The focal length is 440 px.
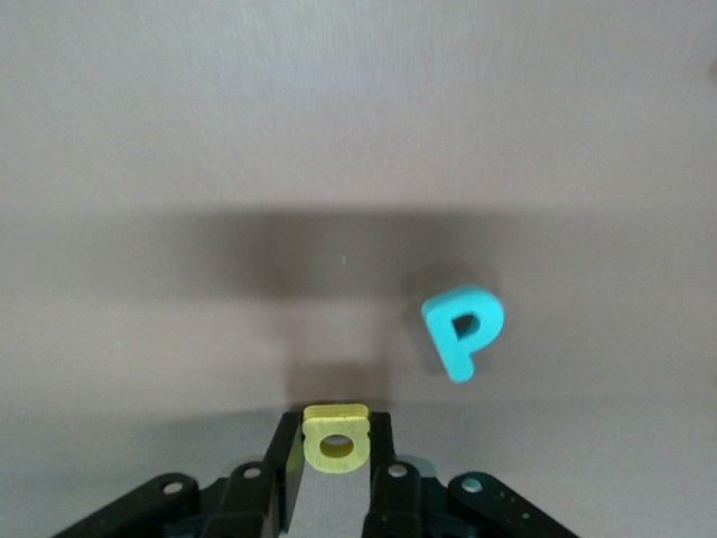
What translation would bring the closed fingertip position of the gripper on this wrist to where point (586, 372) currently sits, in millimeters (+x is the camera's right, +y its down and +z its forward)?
(96, -25, 0)

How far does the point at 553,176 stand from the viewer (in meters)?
0.140

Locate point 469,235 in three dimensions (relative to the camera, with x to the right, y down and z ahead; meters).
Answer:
(0.036, -0.013, 0.144)

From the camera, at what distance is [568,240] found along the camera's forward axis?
0.147m

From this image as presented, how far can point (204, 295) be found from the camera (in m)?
0.144

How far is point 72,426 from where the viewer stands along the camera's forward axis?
0.156 meters

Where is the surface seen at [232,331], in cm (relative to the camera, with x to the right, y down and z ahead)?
(-4.5, 2.0, 14.9)

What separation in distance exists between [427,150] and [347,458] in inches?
4.27

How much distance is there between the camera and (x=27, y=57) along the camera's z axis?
12.0 centimetres

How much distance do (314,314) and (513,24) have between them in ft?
0.356

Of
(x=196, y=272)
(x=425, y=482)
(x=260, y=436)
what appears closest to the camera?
(x=425, y=482)

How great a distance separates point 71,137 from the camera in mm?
127

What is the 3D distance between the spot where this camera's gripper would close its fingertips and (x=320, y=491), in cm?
2.7

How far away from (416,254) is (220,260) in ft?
0.211

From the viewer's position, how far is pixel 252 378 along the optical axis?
155 mm

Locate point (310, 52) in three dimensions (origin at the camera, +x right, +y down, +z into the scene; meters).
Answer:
(-0.015, -0.064, 0.124)

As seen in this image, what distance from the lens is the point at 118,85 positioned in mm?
123

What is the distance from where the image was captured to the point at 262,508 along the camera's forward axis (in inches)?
3.86

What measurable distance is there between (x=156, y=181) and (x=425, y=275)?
9.0 cm

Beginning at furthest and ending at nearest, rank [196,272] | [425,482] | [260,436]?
[260,436] → [196,272] → [425,482]

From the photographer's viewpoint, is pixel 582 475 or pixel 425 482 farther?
pixel 582 475

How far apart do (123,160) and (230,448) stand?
0.355ft

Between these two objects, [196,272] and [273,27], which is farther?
[196,272]

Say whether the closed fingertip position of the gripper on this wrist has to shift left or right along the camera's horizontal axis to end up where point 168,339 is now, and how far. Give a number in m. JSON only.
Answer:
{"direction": "left", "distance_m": 0.056}

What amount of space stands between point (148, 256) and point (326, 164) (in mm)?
64

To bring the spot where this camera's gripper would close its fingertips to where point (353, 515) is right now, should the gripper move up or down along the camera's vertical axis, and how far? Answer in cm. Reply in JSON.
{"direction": "down", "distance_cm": 3.7}
